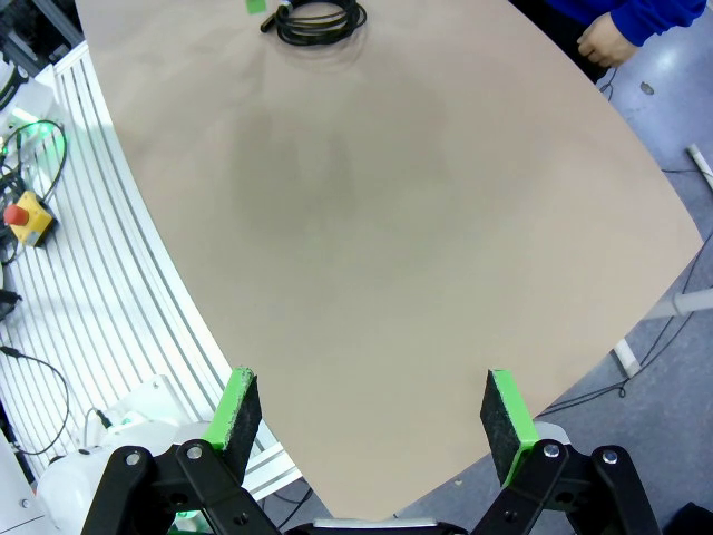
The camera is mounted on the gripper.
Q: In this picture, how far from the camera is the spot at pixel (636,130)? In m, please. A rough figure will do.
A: 1.42
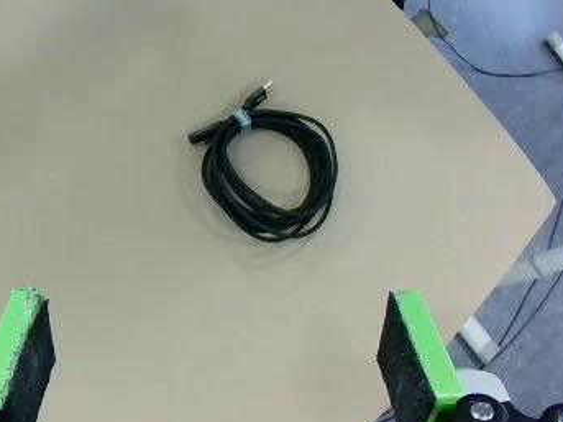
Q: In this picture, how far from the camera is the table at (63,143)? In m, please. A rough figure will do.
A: 0.50
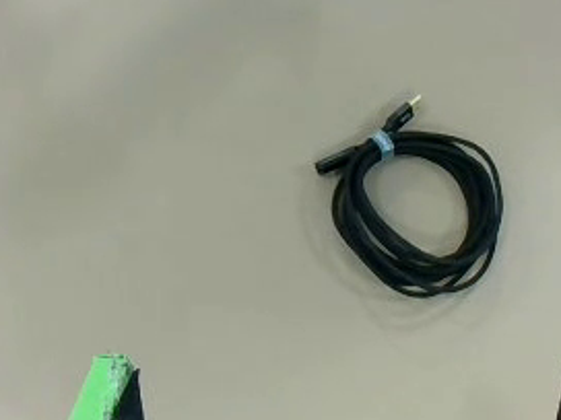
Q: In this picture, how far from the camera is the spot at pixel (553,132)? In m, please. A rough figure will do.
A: 0.57
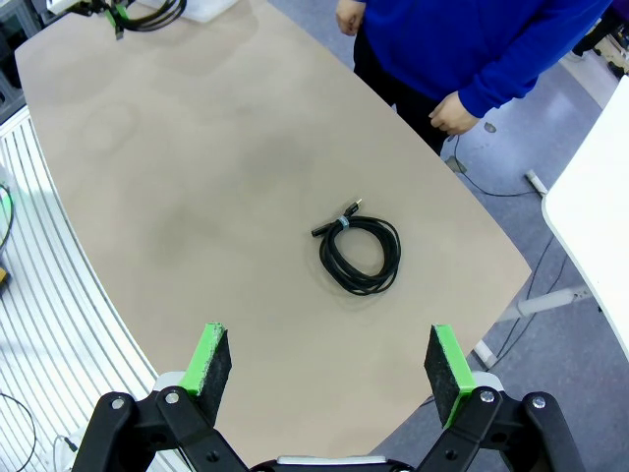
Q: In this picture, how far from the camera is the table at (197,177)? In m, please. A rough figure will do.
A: 0.55
